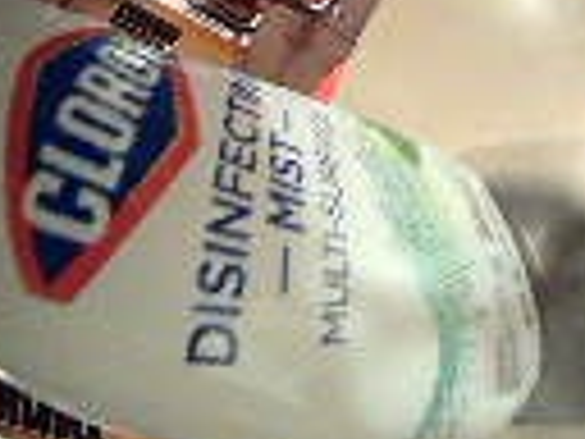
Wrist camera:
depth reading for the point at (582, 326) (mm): 72
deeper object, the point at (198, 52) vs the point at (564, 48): point at (198, 52)
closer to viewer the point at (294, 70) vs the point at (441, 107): point at (441, 107)
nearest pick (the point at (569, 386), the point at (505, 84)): point at (569, 386)
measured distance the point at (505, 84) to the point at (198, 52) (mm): 4663
